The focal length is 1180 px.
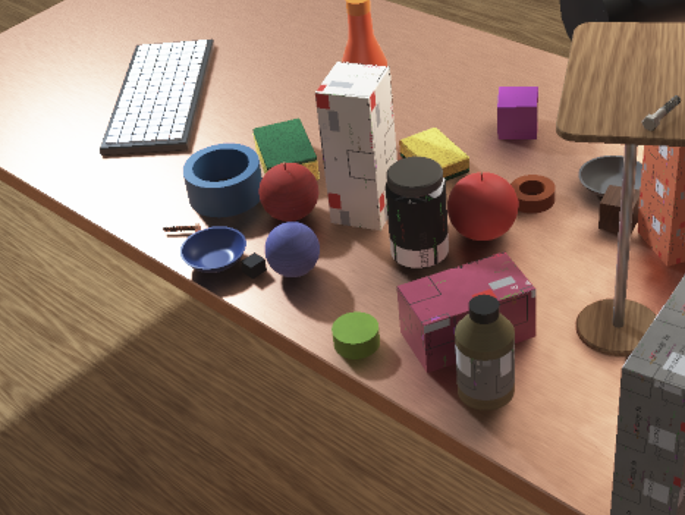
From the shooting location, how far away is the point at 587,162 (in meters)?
1.525

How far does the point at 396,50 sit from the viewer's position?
1.835 m

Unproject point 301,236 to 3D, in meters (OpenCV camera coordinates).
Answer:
(-0.048, -0.024, 1.395)

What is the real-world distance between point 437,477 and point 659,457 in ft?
3.759

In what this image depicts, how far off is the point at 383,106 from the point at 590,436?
1.529 feet

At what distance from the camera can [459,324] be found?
1208 millimetres

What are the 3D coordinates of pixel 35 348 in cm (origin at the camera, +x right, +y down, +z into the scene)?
(-66.1, 19.6, 250.7)

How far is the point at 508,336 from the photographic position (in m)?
1.192

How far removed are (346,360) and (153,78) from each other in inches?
27.52

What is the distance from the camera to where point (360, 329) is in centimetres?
131.6

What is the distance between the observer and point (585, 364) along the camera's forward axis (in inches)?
50.25

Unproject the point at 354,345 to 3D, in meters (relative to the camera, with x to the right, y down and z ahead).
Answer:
(0.013, 0.097, 1.300)

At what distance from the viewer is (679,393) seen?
963mm

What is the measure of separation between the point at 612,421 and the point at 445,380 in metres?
0.177

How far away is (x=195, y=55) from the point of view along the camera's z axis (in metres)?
1.855

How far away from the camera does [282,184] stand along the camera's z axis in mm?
1476
